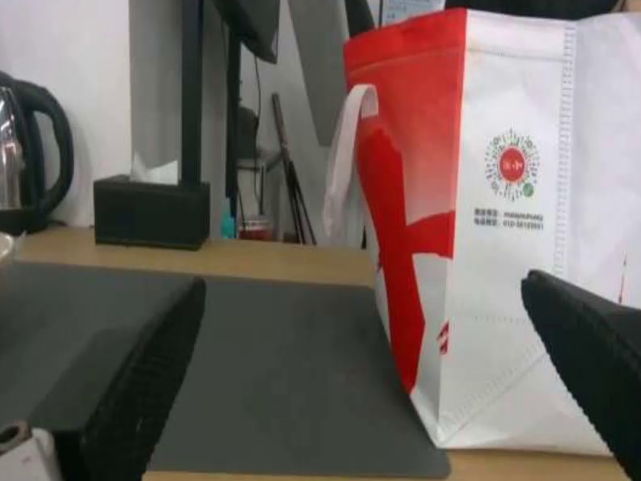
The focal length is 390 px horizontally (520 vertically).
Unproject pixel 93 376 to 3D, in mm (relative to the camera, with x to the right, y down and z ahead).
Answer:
(-45, 20, 79)

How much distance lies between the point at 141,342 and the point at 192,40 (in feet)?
3.179

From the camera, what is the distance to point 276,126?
2.856 m

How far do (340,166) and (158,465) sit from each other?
254mm

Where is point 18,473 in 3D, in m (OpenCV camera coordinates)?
(-0.048, 0.028, 0.064)

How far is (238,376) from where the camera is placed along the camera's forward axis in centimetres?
42.3

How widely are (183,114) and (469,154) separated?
804 mm

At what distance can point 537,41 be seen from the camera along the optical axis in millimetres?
325

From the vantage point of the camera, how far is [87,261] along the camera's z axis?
693mm

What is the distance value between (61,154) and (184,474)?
28.25 inches

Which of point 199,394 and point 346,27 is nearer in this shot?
point 199,394

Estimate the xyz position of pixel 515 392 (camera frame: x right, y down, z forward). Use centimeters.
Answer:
(16.7, 9.8, 33.3)

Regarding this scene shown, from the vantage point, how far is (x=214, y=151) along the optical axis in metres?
1.299

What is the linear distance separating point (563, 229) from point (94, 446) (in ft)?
1.146

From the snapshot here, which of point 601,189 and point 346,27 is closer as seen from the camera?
point 601,189

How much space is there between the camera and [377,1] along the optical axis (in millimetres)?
2721

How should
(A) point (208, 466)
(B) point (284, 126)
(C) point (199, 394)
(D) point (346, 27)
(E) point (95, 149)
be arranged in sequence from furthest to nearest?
1. (B) point (284, 126)
2. (D) point (346, 27)
3. (E) point (95, 149)
4. (C) point (199, 394)
5. (A) point (208, 466)

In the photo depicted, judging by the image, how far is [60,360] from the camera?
0.419 m

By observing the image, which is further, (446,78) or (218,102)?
(218,102)

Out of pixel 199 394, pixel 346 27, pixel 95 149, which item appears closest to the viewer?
pixel 199 394

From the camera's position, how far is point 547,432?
33.4 cm

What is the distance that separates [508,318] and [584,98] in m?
0.149

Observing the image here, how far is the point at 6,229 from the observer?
77.5 cm
